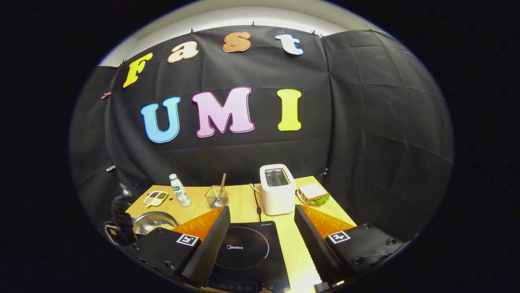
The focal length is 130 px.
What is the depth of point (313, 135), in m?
0.930
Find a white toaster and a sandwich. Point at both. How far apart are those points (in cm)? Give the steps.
White toaster: pixel (277, 180), depth ≈ 50.3 cm
Sandwich: pixel (315, 195), depth ≈ 49.6 cm
Gap in the image plane ≈ 18.9 cm
Depth gap = 50.3 - 49.6 = 0.7 cm
Total distance = √(gap in the image plane² + depth gap²) = √(18.9² + 0.7²) = 18.9 cm
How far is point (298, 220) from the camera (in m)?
0.115
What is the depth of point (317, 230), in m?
0.077
